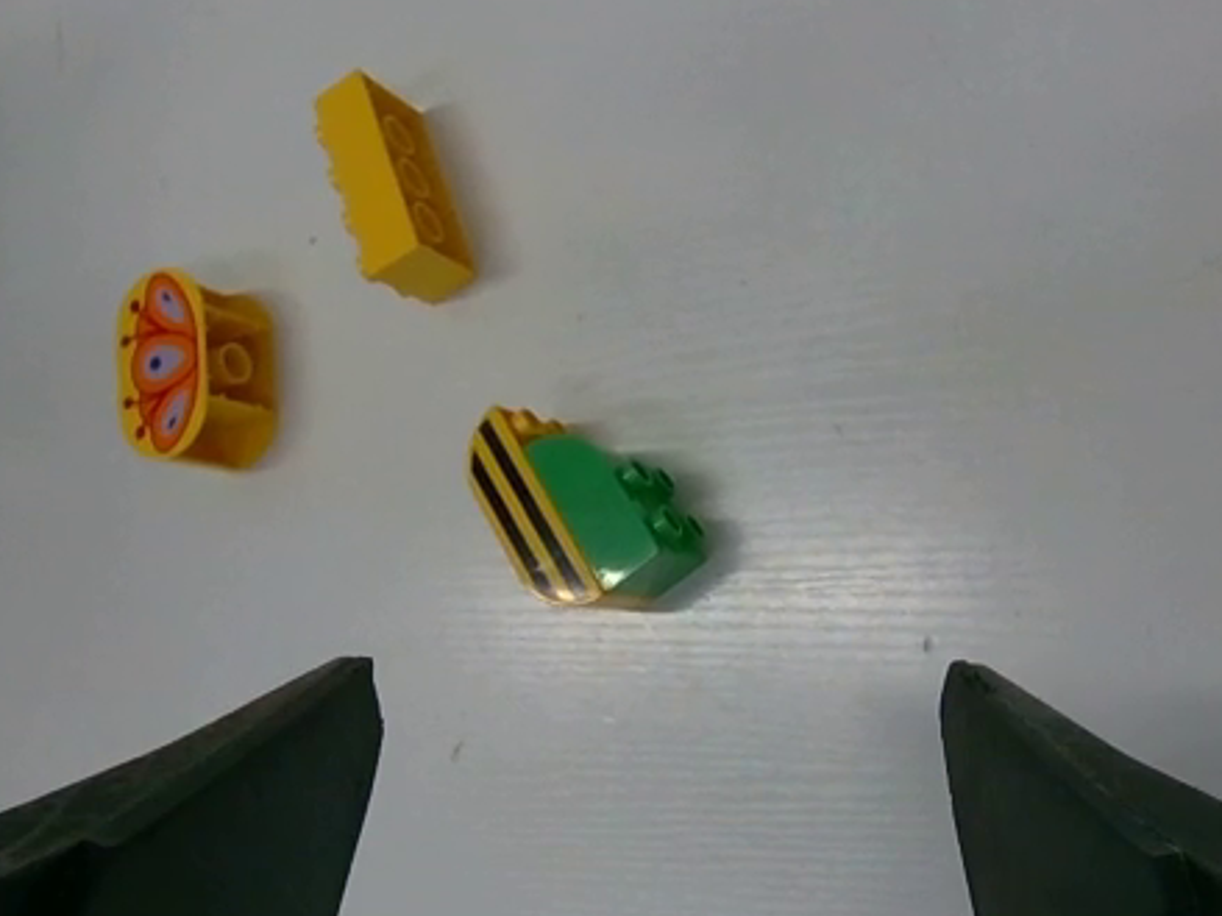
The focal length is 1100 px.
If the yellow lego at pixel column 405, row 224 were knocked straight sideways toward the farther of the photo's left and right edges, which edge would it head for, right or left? right
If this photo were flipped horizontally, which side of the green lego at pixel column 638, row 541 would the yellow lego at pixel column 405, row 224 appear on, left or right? right
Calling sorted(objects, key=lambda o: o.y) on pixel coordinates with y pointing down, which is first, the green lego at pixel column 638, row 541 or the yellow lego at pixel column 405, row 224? the yellow lego
